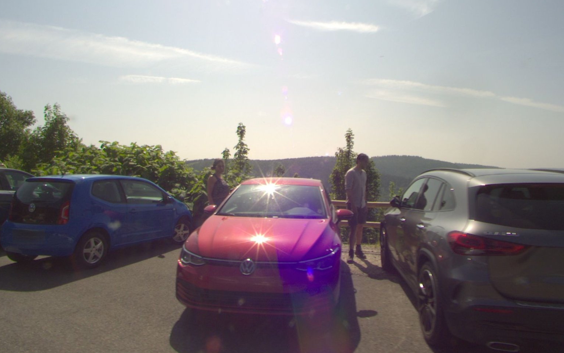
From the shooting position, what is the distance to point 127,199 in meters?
6.60

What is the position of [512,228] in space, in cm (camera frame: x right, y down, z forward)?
(171, 37, 262)

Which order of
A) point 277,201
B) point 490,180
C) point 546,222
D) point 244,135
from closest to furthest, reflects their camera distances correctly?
point 546,222
point 490,180
point 277,201
point 244,135

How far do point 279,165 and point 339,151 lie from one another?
8.73 ft

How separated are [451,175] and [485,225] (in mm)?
1023

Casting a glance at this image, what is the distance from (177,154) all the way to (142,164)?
3.44ft

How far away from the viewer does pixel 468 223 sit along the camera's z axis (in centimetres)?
289

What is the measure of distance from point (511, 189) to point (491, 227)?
0.42 metres

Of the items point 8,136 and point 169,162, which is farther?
point 8,136

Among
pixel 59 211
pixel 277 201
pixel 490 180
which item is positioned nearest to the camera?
pixel 490 180

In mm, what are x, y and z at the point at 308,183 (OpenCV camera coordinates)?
(382, 90, 5197)

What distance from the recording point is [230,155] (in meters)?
16.1

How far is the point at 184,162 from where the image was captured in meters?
11.0

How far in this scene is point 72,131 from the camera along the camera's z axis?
63.5ft

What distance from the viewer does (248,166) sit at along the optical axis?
1592cm

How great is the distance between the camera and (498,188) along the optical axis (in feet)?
9.51

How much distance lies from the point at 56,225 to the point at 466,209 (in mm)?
5616

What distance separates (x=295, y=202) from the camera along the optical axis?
663 centimetres

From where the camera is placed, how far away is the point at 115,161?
11422mm

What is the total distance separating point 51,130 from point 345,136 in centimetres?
1518

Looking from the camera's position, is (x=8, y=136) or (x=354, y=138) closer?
(x=354, y=138)

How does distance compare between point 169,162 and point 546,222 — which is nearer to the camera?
point 546,222

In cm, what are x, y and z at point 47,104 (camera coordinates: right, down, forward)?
(-1216, -361, 1914)
